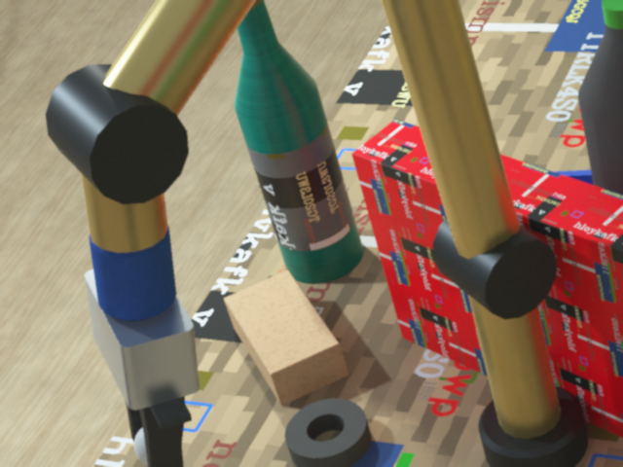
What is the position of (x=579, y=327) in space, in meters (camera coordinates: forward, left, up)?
(1.286, -0.203, -0.071)

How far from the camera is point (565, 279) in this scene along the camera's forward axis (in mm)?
1263

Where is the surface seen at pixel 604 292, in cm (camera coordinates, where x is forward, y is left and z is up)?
(123.7, -21.3, -4.3)

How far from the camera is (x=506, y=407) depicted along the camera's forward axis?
1294 millimetres

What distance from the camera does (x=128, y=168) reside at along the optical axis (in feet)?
3.23

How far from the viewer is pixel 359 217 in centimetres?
165.0

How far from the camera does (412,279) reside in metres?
1.42

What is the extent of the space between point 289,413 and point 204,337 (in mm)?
148

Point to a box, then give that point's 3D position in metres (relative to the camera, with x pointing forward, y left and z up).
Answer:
(286, 338), at (1.470, 0.021, -0.090)

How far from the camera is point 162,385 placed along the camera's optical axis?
1.06 m

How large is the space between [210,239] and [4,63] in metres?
0.88

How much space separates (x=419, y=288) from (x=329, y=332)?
0.09 m

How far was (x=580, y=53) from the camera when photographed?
1.79 metres

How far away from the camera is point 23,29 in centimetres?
353.7

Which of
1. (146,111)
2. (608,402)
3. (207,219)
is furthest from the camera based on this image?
(207,219)

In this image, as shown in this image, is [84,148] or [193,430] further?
[193,430]

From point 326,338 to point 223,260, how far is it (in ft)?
4.18

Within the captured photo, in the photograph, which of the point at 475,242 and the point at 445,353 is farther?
the point at 445,353
